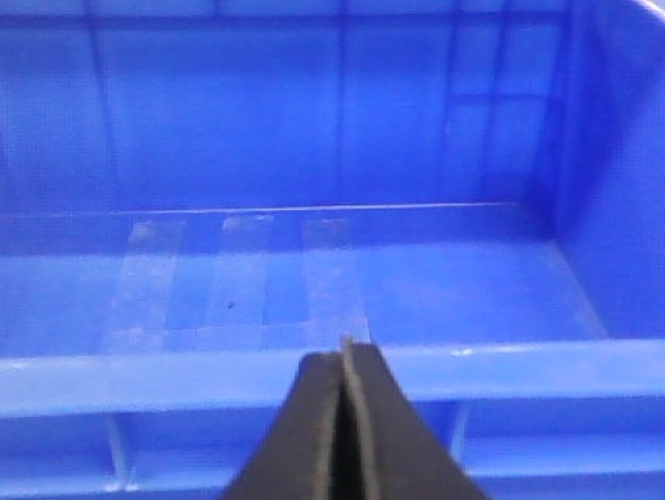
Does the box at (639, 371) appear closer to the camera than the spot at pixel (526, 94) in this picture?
yes
